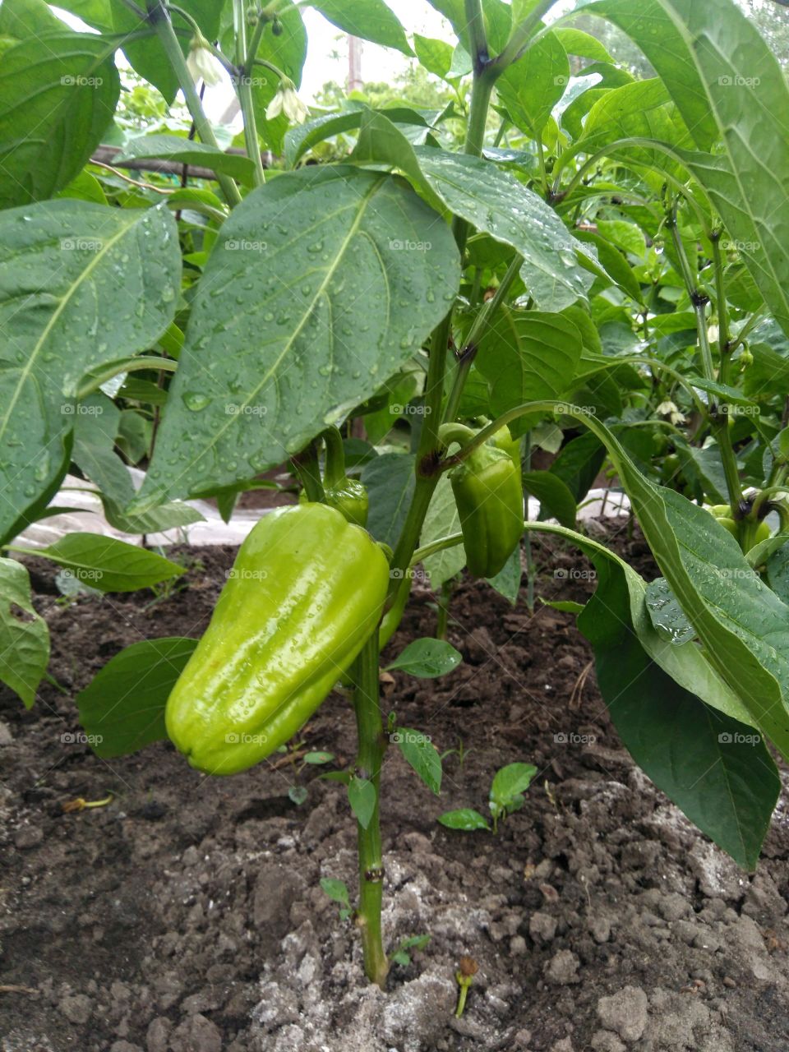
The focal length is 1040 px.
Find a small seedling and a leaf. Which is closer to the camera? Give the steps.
Small seedling: pixel (496, 800), depth ≈ 54.7 cm
Leaf: pixel (300, 320), depth ≈ 28.6 cm
Depths: 28.6 < 54.7
Answer: leaf
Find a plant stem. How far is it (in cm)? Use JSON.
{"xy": [372, 829], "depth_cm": 43.4}
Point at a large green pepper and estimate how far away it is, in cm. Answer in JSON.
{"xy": [277, 637], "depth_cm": 36.3}
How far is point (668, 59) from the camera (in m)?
0.34
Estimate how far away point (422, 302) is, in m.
0.29
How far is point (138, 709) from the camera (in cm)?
46.1
